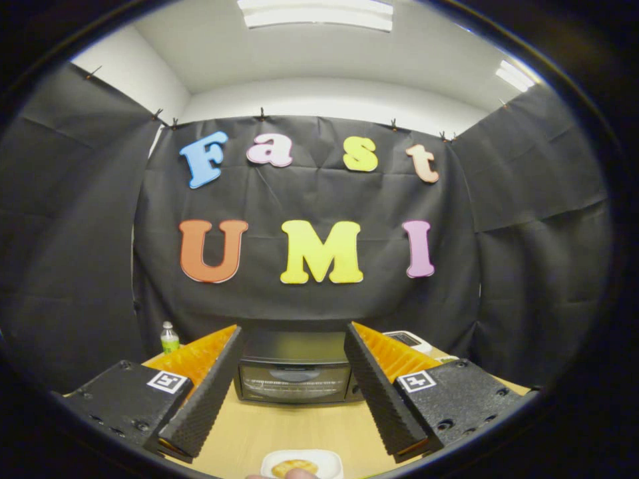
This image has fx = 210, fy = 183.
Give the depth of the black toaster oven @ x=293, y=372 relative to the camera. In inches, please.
14.4 inches
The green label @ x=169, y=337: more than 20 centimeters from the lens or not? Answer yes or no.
yes
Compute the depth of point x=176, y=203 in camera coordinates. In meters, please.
0.793 meters
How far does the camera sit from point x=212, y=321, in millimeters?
708 millimeters
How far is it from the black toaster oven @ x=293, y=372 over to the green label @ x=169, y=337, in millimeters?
385 millimeters
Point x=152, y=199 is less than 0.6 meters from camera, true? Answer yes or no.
no
